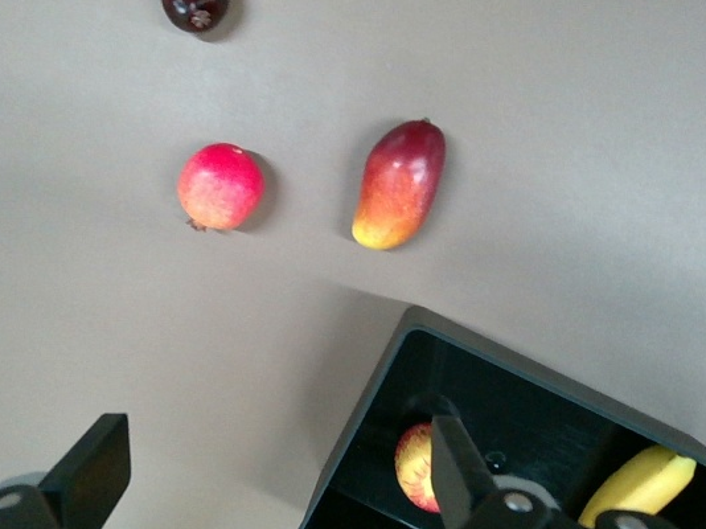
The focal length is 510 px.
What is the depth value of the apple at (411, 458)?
46.7 cm

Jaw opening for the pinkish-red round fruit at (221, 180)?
7.7 cm

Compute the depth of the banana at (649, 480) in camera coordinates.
44.9 cm

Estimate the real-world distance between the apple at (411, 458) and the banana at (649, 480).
20.9 cm

